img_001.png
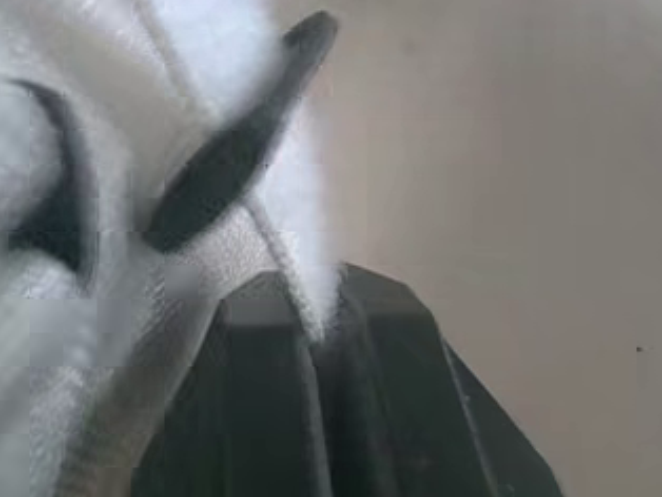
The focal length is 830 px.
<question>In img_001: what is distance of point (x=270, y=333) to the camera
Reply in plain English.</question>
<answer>It's roughly 0.07m from the lens.</answer>
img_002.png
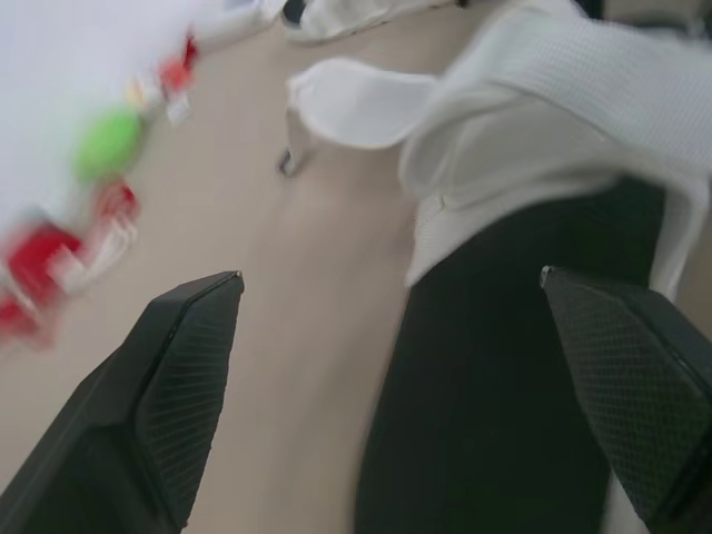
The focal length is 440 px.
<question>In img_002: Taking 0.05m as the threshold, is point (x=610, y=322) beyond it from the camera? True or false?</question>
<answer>True.</answer>
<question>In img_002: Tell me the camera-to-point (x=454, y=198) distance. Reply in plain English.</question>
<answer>I'd estimate 0.17m.</answer>
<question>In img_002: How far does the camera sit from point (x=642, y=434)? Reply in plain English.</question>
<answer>Around 0.07m.</answer>
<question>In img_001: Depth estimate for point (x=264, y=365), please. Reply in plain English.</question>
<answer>It's about 0.07m away.</answer>
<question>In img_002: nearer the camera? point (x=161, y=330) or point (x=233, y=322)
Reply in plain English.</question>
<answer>Point (x=161, y=330), by the look of it.</answer>
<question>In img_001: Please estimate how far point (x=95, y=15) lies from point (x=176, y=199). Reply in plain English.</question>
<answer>Straight line: 0.03m.</answer>
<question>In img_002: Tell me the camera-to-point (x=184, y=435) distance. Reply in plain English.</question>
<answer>Point (x=184, y=435) sits about 0.07m away.</answer>
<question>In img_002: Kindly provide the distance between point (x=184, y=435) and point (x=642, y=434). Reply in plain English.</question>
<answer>About 0.07m.</answer>
